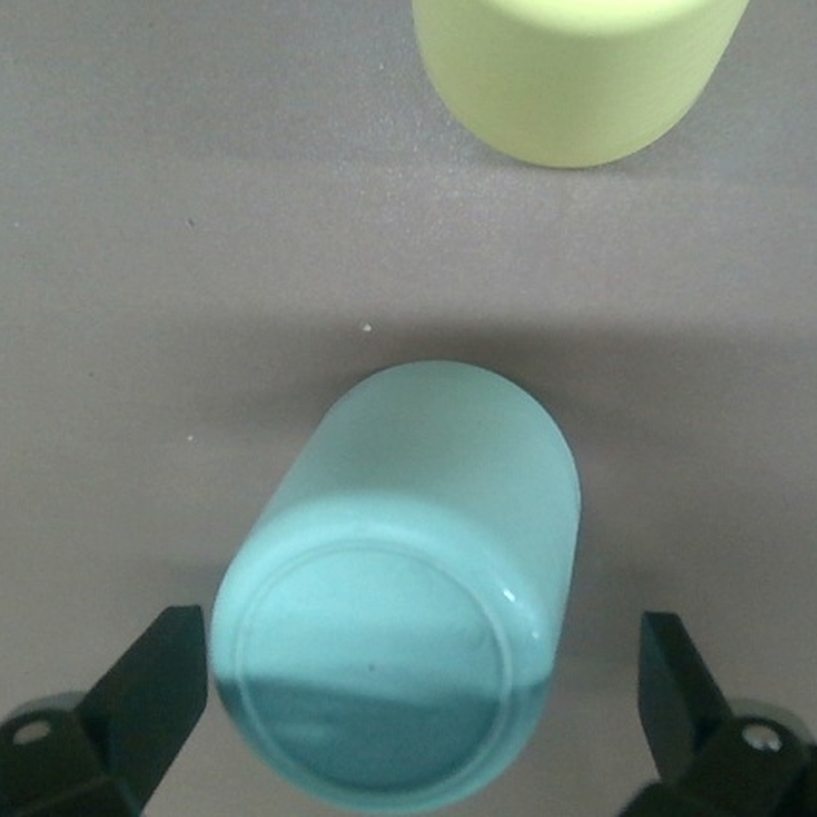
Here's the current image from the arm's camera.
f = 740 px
Q1. Cutting the photo along a vertical line between the yellow cup @ (577, 20) and the light blue cup @ (386, 625), which half, right or left, would the yellow cup @ (577, 20) end up in? Answer in JSON.
A1. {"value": "right"}

Q2. Is it wrong to say the yellow cup @ (577, 20) isn't to the left of the light blue cup @ (386, 625)? Answer in JSON.
A2. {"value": "no"}

